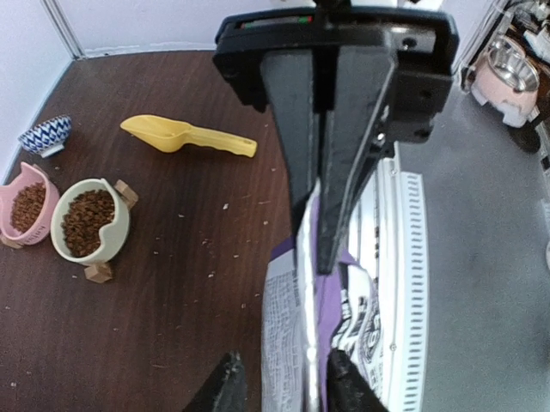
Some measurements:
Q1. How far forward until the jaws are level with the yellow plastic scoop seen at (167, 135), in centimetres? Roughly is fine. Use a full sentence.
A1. Projected onto the approach axis, the distance from the fingertips to the yellow plastic scoop seen at (167, 135) comes to 38 centimetres.

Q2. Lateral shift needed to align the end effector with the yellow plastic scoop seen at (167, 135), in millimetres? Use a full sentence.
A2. Lining my fingers up with the yellow plastic scoop seen at (167, 135) takes a sideways move of 189 millimetres to the left.

